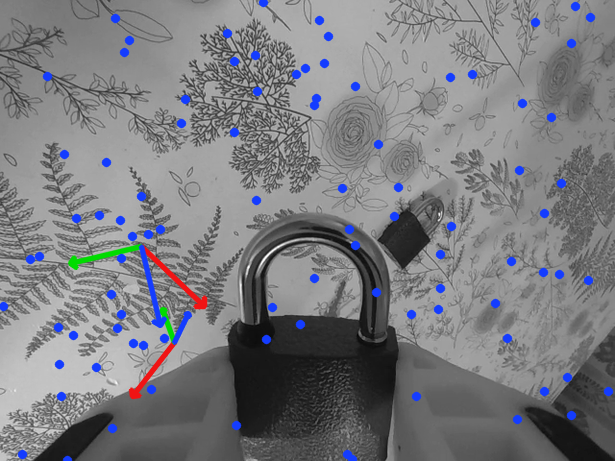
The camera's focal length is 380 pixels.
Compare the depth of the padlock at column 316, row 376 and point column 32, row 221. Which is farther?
point column 32, row 221
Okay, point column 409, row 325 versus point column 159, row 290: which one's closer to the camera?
point column 159, row 290
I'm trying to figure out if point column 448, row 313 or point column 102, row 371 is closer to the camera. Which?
point column 102, row 371
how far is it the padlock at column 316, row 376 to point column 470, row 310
12.0 in
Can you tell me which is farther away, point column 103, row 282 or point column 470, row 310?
point column 470, row 310
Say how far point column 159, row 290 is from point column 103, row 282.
1.0 in
